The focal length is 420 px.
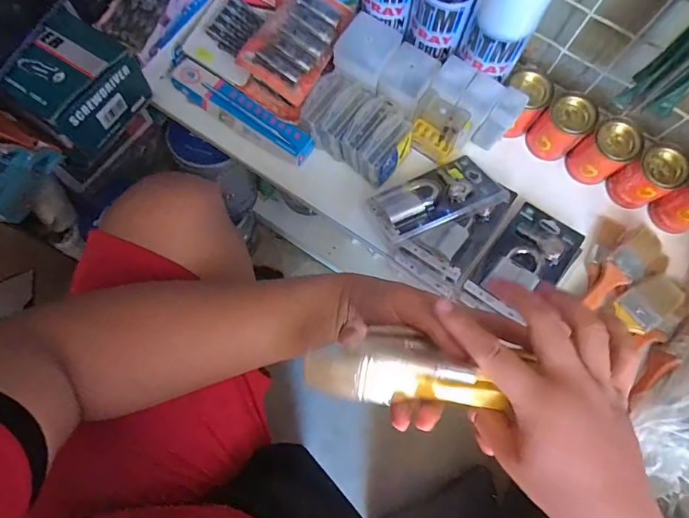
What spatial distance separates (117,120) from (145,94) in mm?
53

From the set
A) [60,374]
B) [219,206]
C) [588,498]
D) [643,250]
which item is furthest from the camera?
[643,250]

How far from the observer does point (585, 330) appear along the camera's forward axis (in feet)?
0.93

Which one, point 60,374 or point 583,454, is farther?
point 60,374

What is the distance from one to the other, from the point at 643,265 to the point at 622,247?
0.03m

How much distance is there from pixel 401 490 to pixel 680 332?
1.684 feet

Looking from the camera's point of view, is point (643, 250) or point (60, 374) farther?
point (643, 250)

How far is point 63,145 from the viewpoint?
45.9cm

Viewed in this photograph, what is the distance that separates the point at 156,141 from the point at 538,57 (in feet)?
1.77

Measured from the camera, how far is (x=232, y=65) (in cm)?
53.0

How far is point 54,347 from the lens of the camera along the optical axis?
0.927 feet

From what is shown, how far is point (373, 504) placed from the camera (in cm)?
75.4

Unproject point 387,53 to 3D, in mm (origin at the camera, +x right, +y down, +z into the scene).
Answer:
(49, -232, 477)

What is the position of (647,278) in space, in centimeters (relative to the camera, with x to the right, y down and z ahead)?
(34.8, 2.2, 48.9)

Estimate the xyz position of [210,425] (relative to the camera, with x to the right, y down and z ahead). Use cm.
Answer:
(-13.1, 16.3, 41.1)

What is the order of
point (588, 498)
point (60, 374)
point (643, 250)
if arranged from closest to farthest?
point (588, 498)
point (60, 374)
point (643, 250)

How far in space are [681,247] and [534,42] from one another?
1.009ft

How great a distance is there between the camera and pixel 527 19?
0.39m

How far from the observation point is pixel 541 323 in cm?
28.7

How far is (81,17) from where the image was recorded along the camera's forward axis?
0.52 metres

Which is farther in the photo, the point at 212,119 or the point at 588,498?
the point at 212,119

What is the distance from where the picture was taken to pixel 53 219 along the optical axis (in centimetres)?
52.5

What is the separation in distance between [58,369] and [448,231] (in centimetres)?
38.1
